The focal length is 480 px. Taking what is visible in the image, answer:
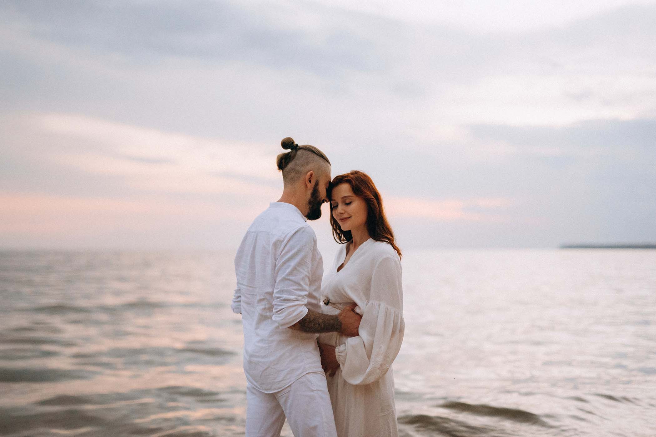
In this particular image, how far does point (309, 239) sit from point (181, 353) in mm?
8493

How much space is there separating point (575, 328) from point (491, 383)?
728cm

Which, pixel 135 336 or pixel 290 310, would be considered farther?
pixel 135 336

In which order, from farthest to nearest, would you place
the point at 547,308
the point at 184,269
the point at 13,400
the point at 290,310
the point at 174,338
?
the point at 184,269 → the point at 547,308 → the point at 174,338 → the point at 13,400 → the point at 290,310

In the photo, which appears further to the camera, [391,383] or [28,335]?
[28,335]

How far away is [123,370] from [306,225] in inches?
287

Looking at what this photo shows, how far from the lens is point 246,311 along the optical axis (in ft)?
8.52

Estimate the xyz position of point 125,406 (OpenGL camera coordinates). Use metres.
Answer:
(-2.67, -2.48, -6.33)

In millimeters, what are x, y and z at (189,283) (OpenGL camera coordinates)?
(-8355, -3956, -29016)

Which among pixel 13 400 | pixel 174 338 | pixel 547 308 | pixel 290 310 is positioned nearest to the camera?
pixel 290 310

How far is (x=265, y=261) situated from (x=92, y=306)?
1716 centimetres

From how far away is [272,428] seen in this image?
2598mm

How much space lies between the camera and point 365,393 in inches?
114

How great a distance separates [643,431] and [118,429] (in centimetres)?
604

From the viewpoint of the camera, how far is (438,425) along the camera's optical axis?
18.9ft

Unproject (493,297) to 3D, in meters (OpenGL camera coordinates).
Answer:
(7.81, -3.72, -22.61)

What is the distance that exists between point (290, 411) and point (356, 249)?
108cm

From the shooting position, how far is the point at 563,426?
564cm

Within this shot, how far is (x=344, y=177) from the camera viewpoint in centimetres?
291

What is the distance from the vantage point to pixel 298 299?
2.35 meters

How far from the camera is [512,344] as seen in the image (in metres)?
11.4

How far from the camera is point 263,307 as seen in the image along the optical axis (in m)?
2.48

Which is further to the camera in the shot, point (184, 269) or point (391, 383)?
point (184, 269)
